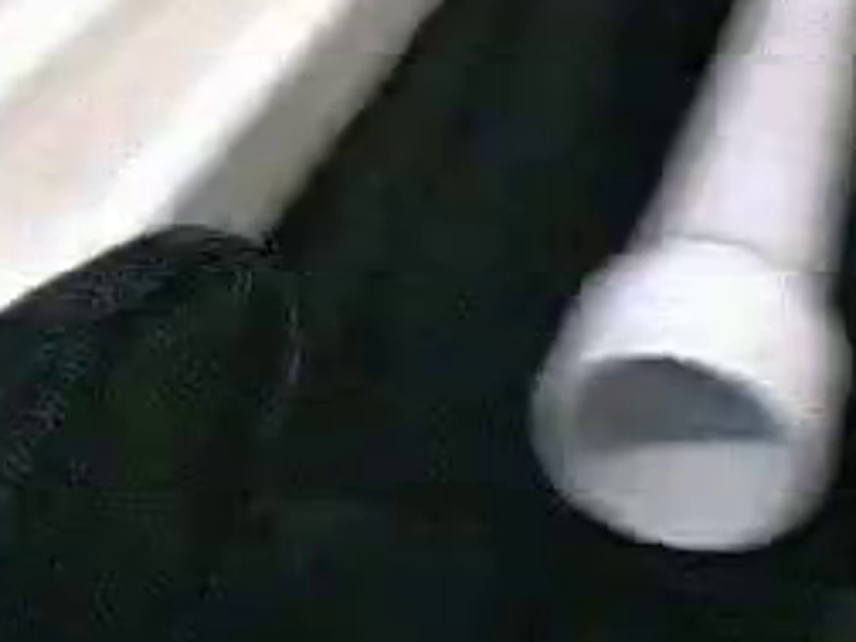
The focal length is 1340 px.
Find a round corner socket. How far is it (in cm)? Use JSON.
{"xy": [694, 382], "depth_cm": 26.2}
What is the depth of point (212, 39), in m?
0.339
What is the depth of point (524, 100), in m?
0.373
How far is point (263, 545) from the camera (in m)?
0.243
